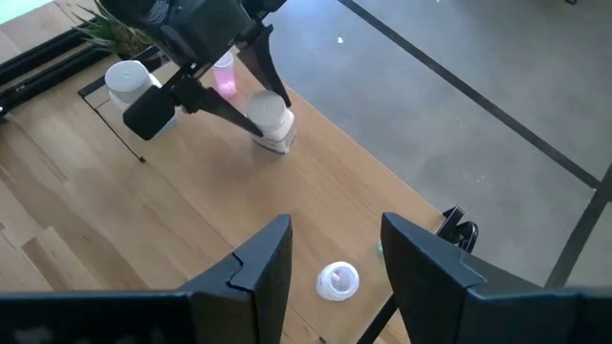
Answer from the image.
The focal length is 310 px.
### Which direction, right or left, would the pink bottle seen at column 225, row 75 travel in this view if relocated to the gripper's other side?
right

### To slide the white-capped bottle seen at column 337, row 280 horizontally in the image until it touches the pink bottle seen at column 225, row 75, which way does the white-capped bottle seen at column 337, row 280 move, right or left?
left

